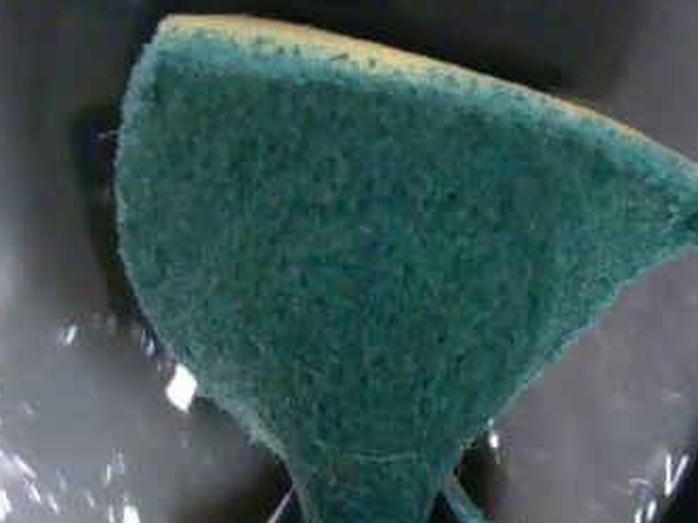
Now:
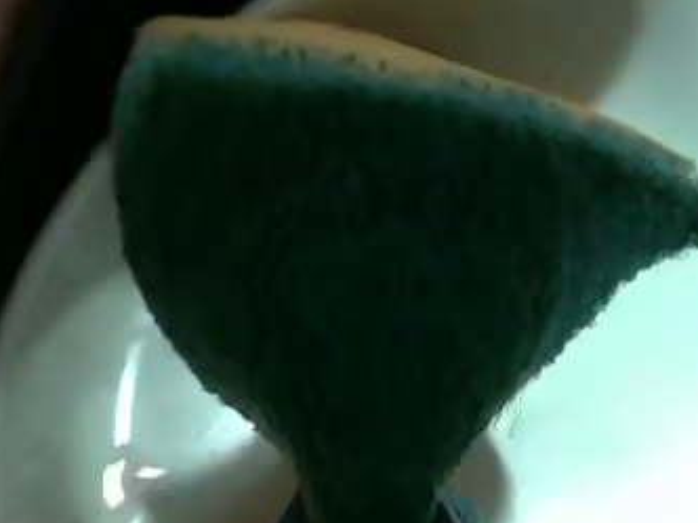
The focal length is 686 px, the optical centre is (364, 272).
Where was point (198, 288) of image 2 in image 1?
moved
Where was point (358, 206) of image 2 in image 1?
moved
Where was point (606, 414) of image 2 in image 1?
out of view
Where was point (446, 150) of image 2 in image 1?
moved
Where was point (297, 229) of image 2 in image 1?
moved
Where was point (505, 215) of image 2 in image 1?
moved
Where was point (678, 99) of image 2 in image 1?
out of view
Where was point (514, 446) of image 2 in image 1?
out of view
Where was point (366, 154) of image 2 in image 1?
moved
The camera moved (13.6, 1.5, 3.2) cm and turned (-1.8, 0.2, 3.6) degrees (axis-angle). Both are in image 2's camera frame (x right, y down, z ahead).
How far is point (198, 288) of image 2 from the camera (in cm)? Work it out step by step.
In image 1: it moved, so can't triangulate
Depth ~ 7.0 cm
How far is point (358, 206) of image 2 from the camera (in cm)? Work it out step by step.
In image 1: it moved, so can't triangulate
Depth ~ 6.7 cm
